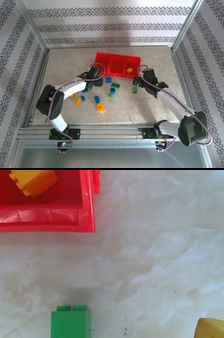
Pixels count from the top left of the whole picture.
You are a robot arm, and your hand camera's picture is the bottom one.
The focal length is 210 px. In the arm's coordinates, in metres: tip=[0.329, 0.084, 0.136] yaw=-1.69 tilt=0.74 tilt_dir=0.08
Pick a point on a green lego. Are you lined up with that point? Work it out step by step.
Green lego: pixel (70, 332)
Spot straight below the gripper: (112, 317)
Error right in the image ≈ -0.035 m
Error up in the image ≈ -0.010 m
Image right, in the arm's axes = (cos(yaw), sin(yaw)) = (cos(-1.69), sin(-1.69)) = (-0.119, -0.993)
Image up, in the arm's axes = (-sin(yaw), cos(yaw)) = (0.993, -0.119)
Move = error right × image right + error up × image up = -0.035 × (-0.119, -0.993) + (-0.010) × (0.993, -0.119) = (-0.006, 0.036) m
New position = tip + move = (0.329, 0.084) + (-0.006, 0.036) = (0.323, 0.120) m
Distance to move = √((-0.006)² + 0.036²) = 0.036 m
Lined up (within 0.02 m)? 0.036 ≥ 0.02, so no
